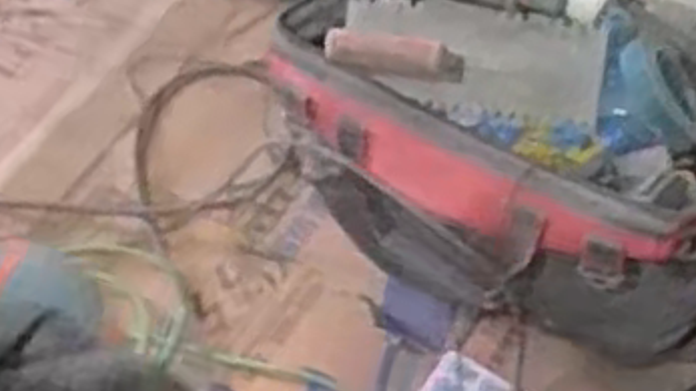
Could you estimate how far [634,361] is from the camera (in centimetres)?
135.6

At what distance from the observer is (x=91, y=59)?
65.55 inches

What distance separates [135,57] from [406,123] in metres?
0.506

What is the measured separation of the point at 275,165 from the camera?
1.543 m

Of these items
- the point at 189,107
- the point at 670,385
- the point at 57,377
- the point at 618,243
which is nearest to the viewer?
the point at 57,377

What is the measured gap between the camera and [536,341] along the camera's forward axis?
4.564 ft

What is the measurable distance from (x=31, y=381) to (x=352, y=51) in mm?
993

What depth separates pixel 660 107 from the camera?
3.954 ft

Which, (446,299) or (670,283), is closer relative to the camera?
(670,283)

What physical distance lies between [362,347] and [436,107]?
311 mm

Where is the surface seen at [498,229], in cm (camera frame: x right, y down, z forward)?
(14.2, 3.2, 121.9)

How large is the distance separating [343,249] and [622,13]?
429mm

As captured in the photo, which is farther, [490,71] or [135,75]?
[135,75]

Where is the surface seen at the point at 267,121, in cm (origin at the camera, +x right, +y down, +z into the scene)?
(-8.8, -8.3, 146.6)

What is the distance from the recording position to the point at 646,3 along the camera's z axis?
1.318 m

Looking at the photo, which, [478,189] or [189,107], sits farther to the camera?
[189,107]

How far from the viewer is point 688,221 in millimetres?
1135

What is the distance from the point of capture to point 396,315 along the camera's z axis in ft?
4.700

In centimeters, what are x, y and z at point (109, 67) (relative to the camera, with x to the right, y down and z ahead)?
(-29.2, -15.9, 165.2)

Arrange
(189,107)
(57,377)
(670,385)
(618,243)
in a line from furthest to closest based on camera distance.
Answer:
(189,107) → (670,385) → (618,243) → (57,377)

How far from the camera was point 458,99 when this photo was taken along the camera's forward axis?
1.257 m

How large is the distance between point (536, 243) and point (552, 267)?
0.061 meters

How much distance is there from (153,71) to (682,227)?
2.451 feet
